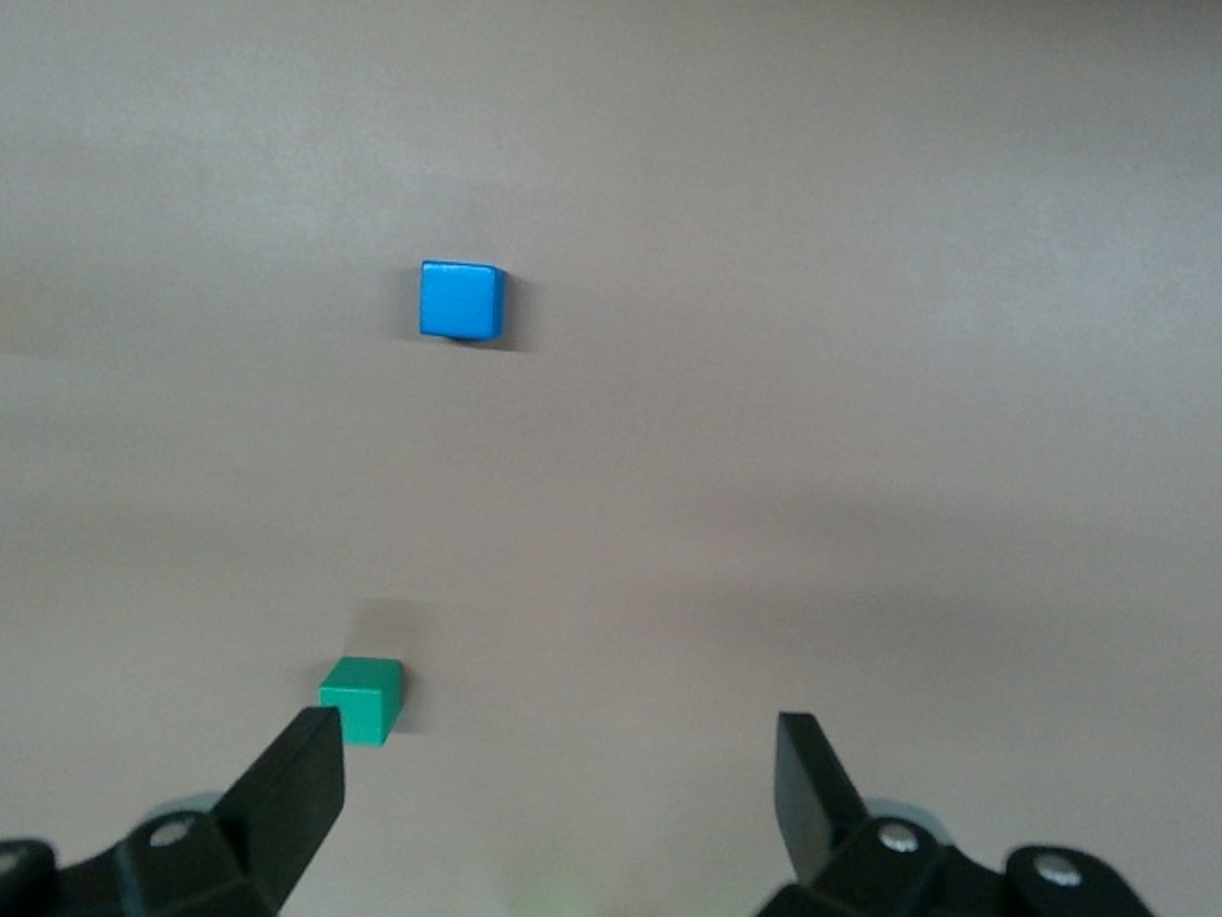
Input: If air were blown at the green cube near (363, 686) from the outside inward toward the photo's middle, which way would the green cube near (363, 686) be pushed, left or right?
Output: right
Input: Which way, left or right, should you tell someone standing in front of the camera and facing it to turn so the green cube near (363, 686) is straight ahead?
Output: right
